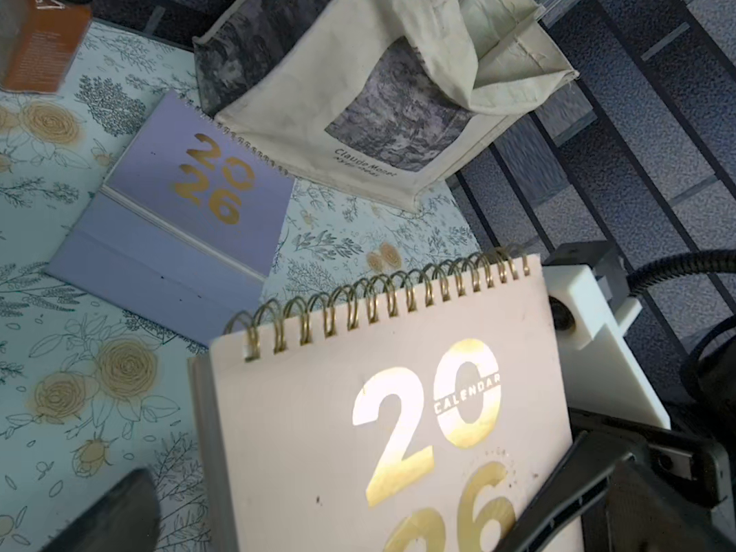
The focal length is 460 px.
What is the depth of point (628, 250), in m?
0.757
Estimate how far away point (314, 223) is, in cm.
54.4
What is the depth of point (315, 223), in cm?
54.4
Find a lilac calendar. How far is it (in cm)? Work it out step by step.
Pixel: (169, 247)
Edges: (106, 179), (262, 285)
Size in the image = sqrt((262 - 106)^2 + (285 - 179)^2) = 189 px
Physical size ≈ 15.2 cm
Depth = focal length * physical size / size in the image = 460 * 15.2 / 189 = 37.0 cm
